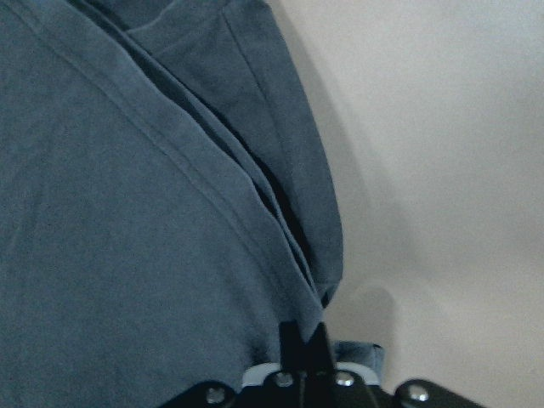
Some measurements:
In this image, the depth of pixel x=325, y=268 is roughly 6.6 in.
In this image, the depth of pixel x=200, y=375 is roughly 6.8 in.
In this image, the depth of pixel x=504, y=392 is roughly 6.5 in.
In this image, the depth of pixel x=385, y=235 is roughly 7.0 in.
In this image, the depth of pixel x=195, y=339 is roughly 6.9 in.
